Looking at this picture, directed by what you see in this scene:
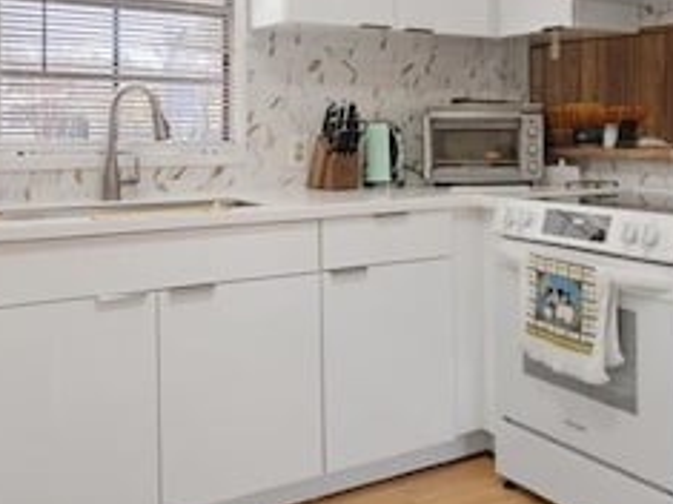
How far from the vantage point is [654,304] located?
2251 mm

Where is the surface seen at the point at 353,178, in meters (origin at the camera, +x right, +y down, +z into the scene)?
(0.08, -0.28, 3.30)

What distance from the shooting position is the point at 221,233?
8.64ft

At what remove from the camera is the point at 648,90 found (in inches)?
125

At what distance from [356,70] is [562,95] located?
90cm

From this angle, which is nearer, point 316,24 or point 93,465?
point 93,465

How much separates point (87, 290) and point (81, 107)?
90 cm

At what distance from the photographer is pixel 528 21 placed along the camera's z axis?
3.25 metres

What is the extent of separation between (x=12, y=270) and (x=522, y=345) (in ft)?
4.82

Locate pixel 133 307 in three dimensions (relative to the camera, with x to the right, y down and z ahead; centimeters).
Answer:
(-54, 14, 255)

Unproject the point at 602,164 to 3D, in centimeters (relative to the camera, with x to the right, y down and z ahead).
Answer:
(111, -36, 346)

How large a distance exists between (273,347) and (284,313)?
106 mm

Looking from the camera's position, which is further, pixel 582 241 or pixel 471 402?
pixel 471 402

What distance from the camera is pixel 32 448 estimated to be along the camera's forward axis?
2.49m

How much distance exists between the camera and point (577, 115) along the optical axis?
3404 millimetres

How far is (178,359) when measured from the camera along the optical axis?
263cm

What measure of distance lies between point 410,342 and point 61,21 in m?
1.61

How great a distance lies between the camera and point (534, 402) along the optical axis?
2.75 m

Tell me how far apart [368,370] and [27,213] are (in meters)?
1.19

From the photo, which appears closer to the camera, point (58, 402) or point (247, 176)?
point (58, 402)

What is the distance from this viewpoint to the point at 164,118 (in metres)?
3.16
